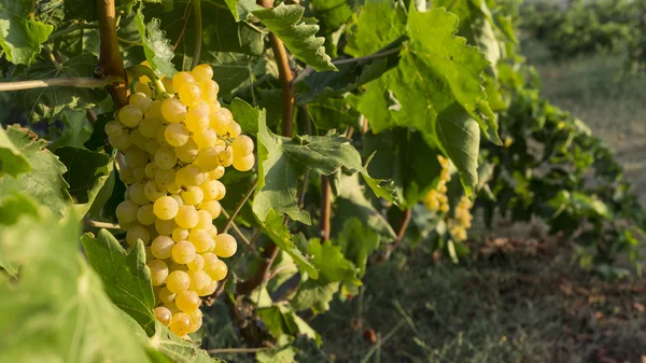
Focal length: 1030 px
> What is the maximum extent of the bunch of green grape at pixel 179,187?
Around 0.180 meters.
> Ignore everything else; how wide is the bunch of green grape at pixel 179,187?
Around 0.088 meters.
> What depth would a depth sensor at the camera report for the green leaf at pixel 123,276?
Around 0.662 meters.
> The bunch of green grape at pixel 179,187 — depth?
Around 0.714 meters.
